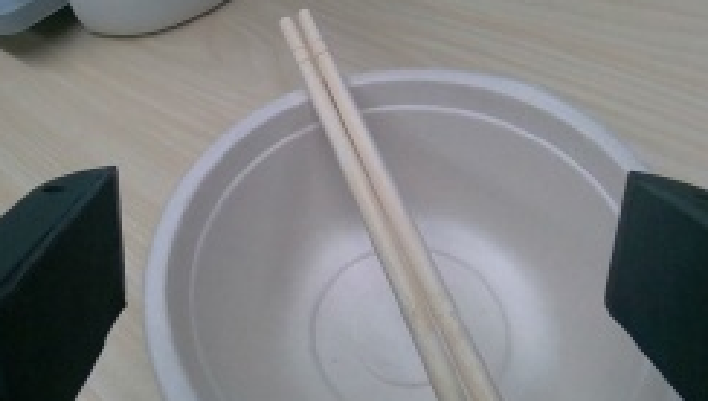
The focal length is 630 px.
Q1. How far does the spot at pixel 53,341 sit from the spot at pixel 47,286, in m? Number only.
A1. 0.007

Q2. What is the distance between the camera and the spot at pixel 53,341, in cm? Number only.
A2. 7.4

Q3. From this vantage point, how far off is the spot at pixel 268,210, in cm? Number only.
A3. 18.8

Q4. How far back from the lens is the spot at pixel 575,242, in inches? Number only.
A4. 7.2

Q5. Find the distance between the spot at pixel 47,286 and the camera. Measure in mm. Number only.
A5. 71

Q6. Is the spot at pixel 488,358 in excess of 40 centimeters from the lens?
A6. No

